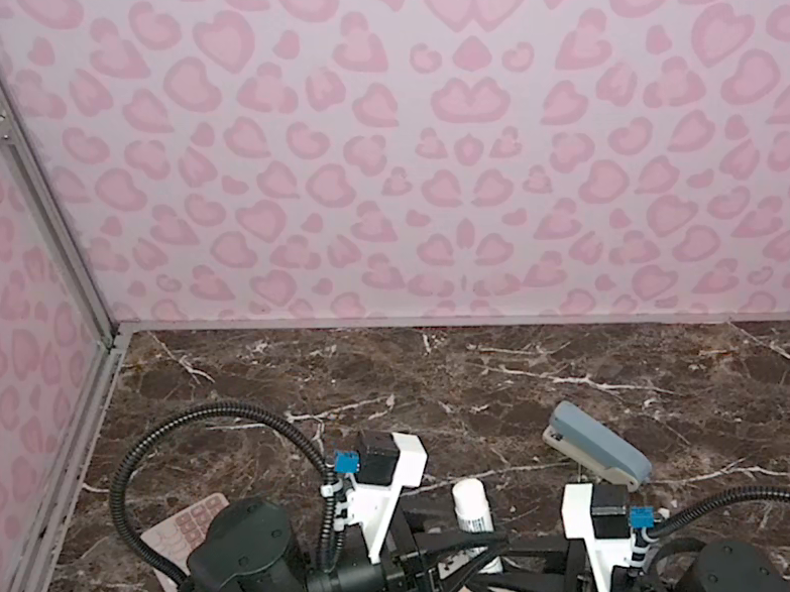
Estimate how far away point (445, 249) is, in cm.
116.7
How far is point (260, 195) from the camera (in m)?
1.085
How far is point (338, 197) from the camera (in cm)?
109.4
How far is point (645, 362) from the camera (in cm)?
118.3
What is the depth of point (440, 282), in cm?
121.3
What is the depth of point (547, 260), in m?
1.183
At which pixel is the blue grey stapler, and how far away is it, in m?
(571, 431), 1.033 m
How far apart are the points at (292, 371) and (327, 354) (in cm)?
6.2
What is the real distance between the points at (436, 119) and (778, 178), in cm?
49.3
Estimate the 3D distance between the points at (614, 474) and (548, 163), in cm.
44.1
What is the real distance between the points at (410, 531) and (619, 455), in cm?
52.1
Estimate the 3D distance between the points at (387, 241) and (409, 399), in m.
0.243
